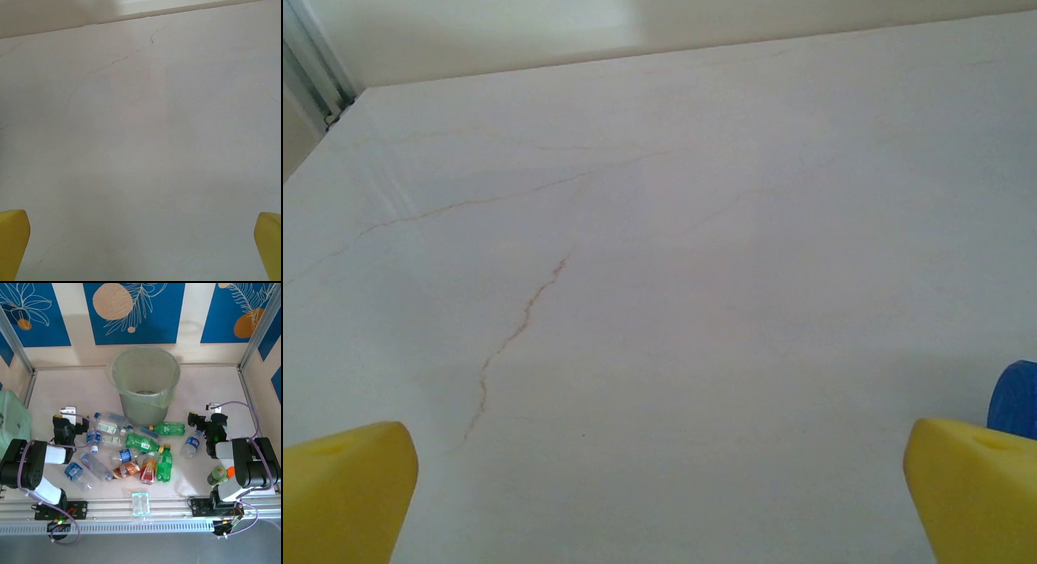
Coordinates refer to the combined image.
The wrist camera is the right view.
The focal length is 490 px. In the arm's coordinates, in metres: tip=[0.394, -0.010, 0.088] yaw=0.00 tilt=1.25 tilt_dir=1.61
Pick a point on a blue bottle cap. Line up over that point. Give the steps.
Blue bottle cap: pixel (1021, 400)
Where the gripper would land: (683, 557)
Gap right in the image: about 0.092 m
Gap up in the image: about 0.023 m
Image right, in the arm's axes = (cos(yaw), sin(yaw)) = (cos(0.00), sin(0.00)) = (1.000, 0.000)
Image up, in the arm's axes = (-sin(yaw), cos(yaw)) = (0.000, 1.000)
Move = gap right * image right + gap up * image up = 0.092 * (1.000, 0.000) + 0.023 * (0.000, 1.000) = (0.092, 0.023) m
Target = tip + move = (0.394, -0.010) + (0.092, 0.023) = (0.486, 0.013) m
Length of the move = sqrt(0.092^2 + 0.023^2) = 0.095 m
Already lined up (within 0.02 m)? 0.095 >= 0.02, so no
